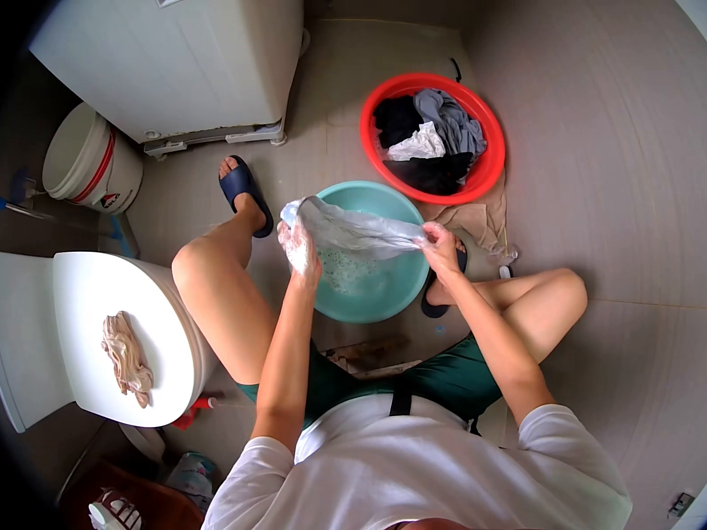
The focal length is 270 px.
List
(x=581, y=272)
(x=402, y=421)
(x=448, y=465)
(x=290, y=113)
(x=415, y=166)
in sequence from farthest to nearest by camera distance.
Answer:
(x=290, y=113) > (x=415, y=166) > (x=581, y=272) > (x=402, y=421) > (x=448, y=465)

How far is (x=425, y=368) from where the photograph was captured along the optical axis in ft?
1.671

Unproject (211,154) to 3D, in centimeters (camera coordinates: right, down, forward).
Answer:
(-50.7, -37.6, 79.7)

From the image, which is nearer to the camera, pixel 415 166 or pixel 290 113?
pixel 415 166

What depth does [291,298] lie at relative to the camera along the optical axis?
40.5 centimetres

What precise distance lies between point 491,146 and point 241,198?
0.782 metres

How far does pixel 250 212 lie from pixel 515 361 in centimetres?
67.9

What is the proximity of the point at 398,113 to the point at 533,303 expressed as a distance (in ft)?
2.083

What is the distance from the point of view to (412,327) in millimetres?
800

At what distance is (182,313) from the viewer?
39.1 centimetres

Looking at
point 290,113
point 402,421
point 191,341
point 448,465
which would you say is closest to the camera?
point 448,465

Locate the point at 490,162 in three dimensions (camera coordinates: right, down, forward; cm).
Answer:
(42.6, -32.7, 73.2)

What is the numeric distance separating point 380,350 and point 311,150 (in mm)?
662

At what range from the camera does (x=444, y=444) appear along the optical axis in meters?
0.263

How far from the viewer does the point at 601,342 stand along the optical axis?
441 millimetres

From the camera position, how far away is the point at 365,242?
0.566 m

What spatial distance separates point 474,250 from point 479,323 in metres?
0.482

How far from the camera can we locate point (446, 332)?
0.836 m

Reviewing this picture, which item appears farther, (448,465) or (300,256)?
(300,256)

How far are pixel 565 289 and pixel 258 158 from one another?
899mm

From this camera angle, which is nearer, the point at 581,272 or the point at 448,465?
the point at 448,465

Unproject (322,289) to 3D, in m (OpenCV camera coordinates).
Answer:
(-0.085, 0.066, 0.737)

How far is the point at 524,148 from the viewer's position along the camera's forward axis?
0.678 m
